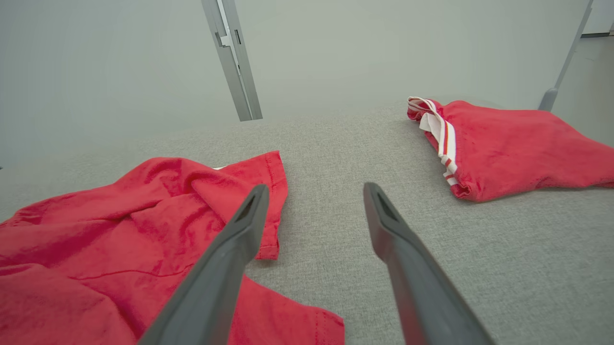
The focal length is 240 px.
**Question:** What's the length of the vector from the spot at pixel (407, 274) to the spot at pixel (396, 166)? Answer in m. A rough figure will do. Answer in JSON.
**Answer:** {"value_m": 0.22}

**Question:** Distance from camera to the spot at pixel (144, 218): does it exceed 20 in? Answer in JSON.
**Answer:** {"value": false}

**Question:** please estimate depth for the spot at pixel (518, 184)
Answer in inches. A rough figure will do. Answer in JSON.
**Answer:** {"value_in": 8}

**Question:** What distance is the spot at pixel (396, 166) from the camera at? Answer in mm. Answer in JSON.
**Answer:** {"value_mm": 271}

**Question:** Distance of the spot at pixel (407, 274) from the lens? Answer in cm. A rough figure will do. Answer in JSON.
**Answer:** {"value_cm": 7}

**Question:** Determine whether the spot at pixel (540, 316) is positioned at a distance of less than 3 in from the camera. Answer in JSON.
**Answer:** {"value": false}

